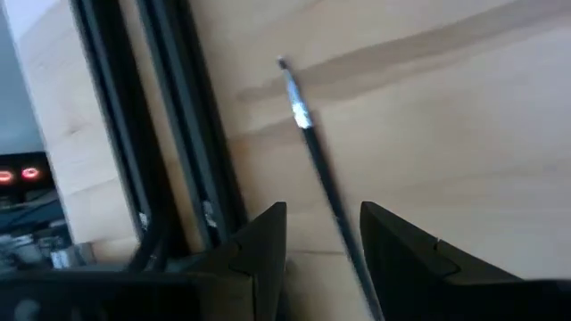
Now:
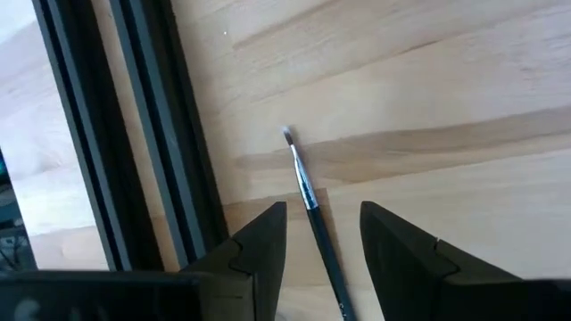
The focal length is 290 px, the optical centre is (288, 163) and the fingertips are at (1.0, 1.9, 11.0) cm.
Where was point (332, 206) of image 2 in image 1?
[325, 124]
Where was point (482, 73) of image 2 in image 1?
out of view
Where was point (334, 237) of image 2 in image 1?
[328, 155]
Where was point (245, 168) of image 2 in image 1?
[246, 100]
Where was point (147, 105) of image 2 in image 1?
[160, 53]
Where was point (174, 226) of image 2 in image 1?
[186, 167]
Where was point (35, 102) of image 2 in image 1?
[65, 69]
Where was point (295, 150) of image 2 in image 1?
[290, 75]
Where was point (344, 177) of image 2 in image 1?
[336, 96]
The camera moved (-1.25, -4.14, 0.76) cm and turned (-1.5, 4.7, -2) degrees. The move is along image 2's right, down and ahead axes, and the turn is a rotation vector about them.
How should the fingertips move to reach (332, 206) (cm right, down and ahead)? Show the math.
Match in image 1: (325, 124)
Lens distortion: small
Without the rotation = (325, 124) rotated by (1.5, -4.7, 2) degrees = (303, 117)
Parallax in y = 117 - 206 = -89 px
Pixels from centre = 117 - 163 = -46 px
Depth = (focal length · move down - pixels from centre · move ahead) / parallax = (290 · (-4.14) - (-46) · 0.76) / (-89) = (-1200.6 - (-34.96)) / (-89) = -1165.64 / (-89) = 13.1 cm
Right of the camera = (x - centre x) · depth / focal length = (332 - 288) · 13.1 / 290 = 2.0 cm
Down from the camera = (y - centre y) · depth / focal length = (206 - 163) · 13.1 / 290 = 1.9 cm
Offset = (right, down, depth) - fingertips = (2.0, 1.9, 13.1) - (1.0, 1.9, 11.0) = (1.0, 0.0, 2.1) cm
Would closing now pinch that exact spot? no
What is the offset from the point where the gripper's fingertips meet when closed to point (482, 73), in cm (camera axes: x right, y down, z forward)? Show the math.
Match in image 1: out of view, so can't triangulate
Estimated depth ≈ 10.6 cm
Right of the camera = (x - centre x) · depth / focal length = (482 - 288) · 10.6 / 290 = 7.1 cm
Down from the camera = (y - centre y) · depth / focal length = (73 - 163) · 10.6 / 290 = -3.3 cm
Offset = (right, down, depth) - fingertips = (7.1, -3.3, 10.6) - (1.0, 1.9, 11.0) = (6.1, -5.2, -0.4) cm
Would closing now pinch that exact spot? no
